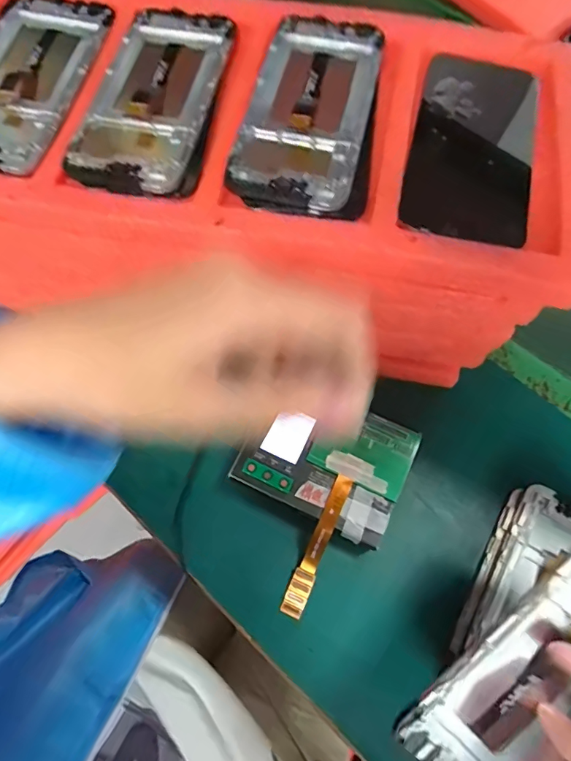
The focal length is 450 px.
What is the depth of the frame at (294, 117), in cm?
28.3
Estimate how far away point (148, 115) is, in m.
0.28
